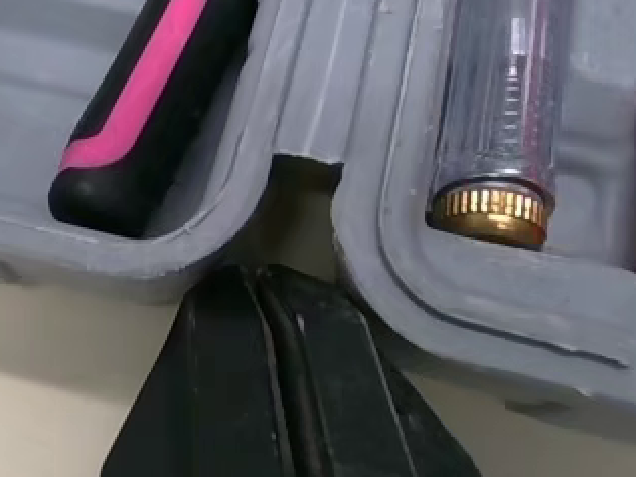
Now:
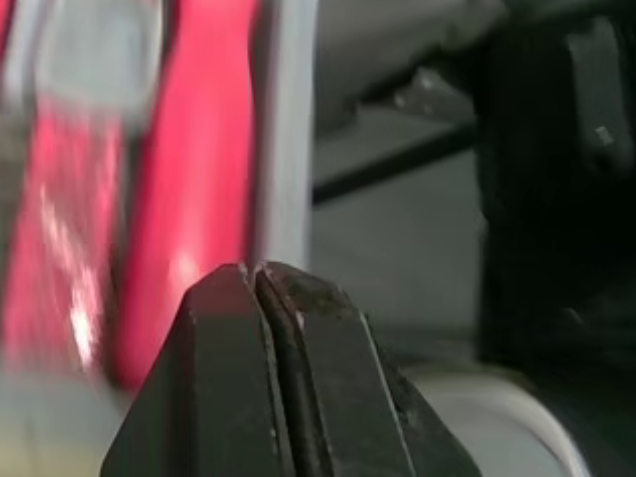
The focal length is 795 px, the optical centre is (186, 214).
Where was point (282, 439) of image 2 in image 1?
on the gripper
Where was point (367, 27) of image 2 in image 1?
out of view
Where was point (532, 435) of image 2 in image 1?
out of view
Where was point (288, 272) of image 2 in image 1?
on the gripper
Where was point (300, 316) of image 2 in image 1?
on the gripper
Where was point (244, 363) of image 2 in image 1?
on the gripper
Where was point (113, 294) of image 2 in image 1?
out of view
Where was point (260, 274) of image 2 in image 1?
on the gripper
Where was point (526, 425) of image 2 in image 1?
out of view
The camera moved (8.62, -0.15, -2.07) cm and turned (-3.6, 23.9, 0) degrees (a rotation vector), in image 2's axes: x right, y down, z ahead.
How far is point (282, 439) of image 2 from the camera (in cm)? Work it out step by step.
Match in image 1: it moves with the camera, so can't triangulate
Depth by eye ≈ 6.3 cm
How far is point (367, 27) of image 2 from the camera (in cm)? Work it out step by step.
Match in image 1: out of view, so can't triangulate
Depth by eye ≈ 34.5 cm
